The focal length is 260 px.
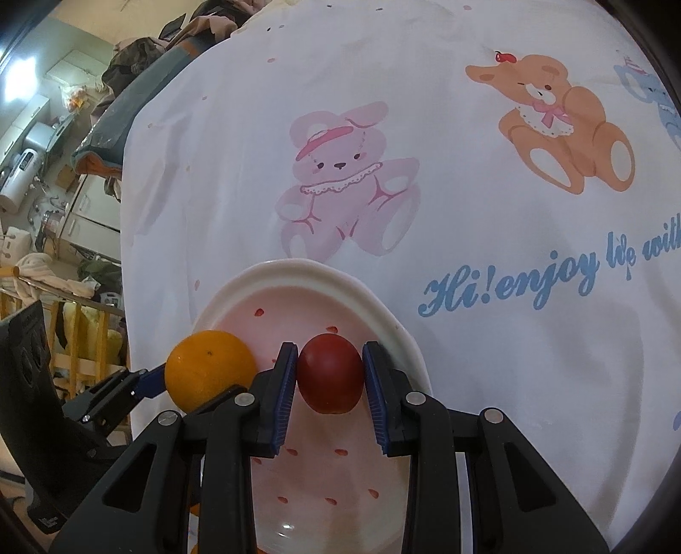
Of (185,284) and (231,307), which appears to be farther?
(185,284)

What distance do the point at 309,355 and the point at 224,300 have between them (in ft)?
0.33

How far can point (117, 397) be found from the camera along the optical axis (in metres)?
0.12

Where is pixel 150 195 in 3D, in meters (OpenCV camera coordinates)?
(-0.252, -0.124, 0.291)

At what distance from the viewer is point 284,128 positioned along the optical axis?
0.22 metres

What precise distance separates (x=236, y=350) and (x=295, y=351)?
0.203 ft

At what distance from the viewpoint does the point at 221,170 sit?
254mm

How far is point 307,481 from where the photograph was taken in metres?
0.13

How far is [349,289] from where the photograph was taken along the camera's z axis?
128mm

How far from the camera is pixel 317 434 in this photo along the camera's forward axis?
0.14 meters

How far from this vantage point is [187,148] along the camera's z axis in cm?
31.5

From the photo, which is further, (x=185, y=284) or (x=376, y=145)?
(x=185, y=284)

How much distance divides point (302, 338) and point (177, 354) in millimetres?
82

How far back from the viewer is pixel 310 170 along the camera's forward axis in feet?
0.62

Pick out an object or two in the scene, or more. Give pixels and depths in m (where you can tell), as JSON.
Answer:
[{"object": "orange bear", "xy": [562, 127]}, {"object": "red tomato", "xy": [329, 372], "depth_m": 0.101}, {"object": "pink bunny", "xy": [340, 187], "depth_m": 0.172}]

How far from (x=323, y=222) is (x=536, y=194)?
0.13m

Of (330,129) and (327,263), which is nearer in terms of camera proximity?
(327,263)

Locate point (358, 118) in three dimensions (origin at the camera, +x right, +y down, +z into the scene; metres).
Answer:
(0.022, -0.132, 0.179)
